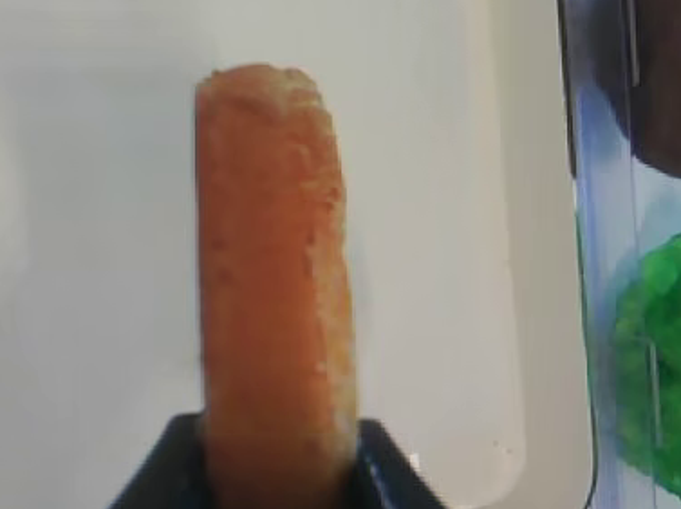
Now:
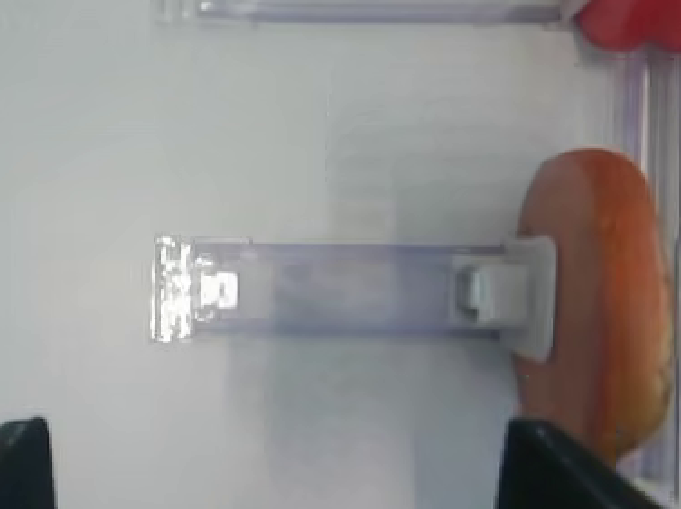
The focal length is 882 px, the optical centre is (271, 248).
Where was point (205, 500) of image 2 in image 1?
out of view
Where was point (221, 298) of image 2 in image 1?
out of view
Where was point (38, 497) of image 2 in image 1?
on the gripper
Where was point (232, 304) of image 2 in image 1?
out of view
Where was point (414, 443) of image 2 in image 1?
out of view
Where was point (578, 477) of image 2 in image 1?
on the gripper
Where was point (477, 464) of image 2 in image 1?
out of view
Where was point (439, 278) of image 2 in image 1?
out of view
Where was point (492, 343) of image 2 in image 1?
out of view
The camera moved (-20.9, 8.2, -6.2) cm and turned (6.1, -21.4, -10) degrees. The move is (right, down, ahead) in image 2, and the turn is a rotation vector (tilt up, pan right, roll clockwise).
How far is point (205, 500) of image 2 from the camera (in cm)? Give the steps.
In image 1: out of view, so can't triangulate
Estimated depth: about 32.1 cm
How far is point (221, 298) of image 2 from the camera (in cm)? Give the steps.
In image 1: out of view, so can't triangulate
Estimated depth: about 32.1 cm
